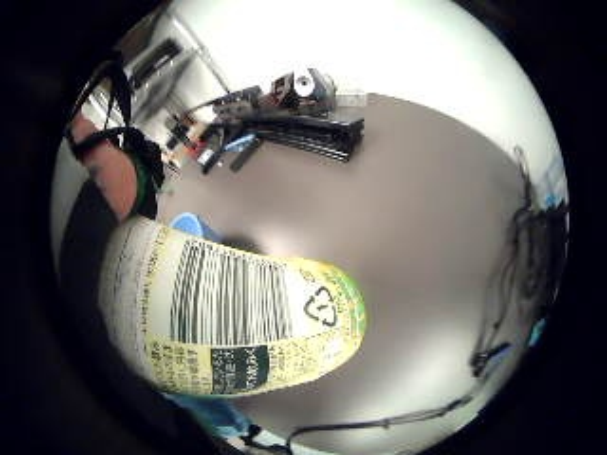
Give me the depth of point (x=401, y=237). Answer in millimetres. Point (x=401, y=237) sits about 150 mm away.
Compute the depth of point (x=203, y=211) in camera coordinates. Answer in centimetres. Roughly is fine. It's 27 cm away.
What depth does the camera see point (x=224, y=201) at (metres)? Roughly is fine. Estimated at 0.26 m.
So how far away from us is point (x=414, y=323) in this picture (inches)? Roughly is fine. Estimated at 4 in.
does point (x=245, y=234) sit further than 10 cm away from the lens yes
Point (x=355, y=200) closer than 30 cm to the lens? yes
